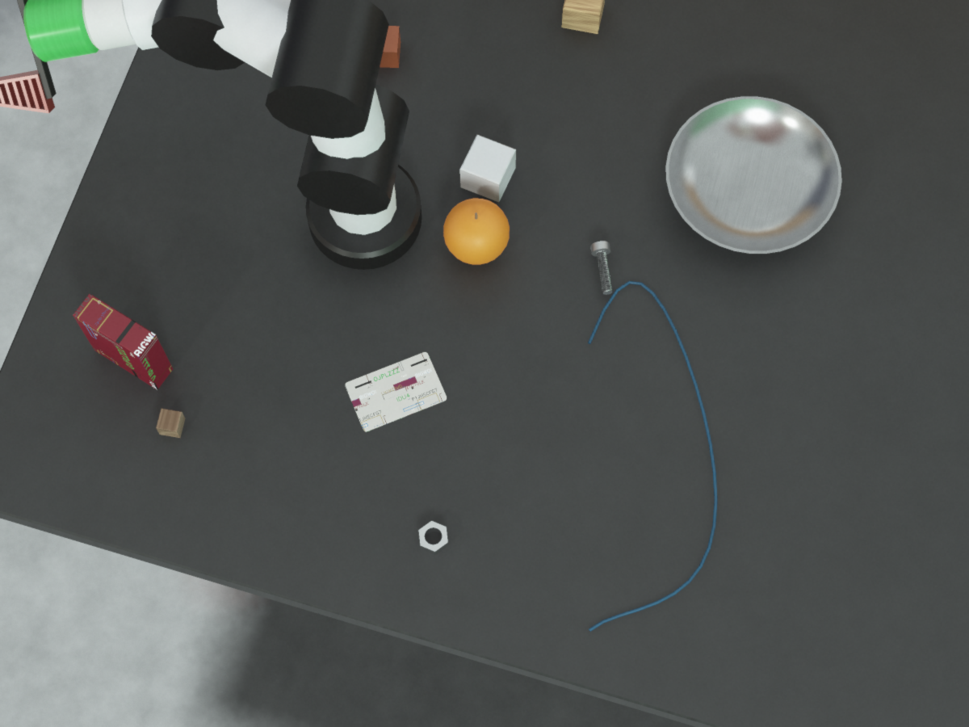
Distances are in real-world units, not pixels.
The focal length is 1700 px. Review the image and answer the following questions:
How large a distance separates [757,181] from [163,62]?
0.625m

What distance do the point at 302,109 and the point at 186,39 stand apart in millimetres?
148

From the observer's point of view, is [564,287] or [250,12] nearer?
[250,12]

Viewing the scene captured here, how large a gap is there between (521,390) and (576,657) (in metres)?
0.262

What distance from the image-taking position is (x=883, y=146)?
172.7cm

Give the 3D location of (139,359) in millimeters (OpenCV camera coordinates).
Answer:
(-318, -3, 1564)

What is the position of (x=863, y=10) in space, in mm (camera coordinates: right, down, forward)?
(398, -371, 1783)

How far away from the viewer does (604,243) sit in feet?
5.480

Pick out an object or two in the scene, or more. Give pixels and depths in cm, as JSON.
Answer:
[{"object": "card", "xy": [396, 392], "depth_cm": 163.5}]

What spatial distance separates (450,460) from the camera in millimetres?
1612

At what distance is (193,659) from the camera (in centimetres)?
226.4

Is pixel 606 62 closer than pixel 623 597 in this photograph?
No

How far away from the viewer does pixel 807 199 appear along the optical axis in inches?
66.78

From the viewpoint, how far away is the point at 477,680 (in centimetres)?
225.2

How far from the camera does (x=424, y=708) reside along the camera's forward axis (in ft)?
7.348

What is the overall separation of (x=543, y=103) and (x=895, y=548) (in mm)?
569

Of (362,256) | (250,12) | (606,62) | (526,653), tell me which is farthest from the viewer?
(606,62)

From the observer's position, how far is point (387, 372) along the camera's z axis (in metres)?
1.643
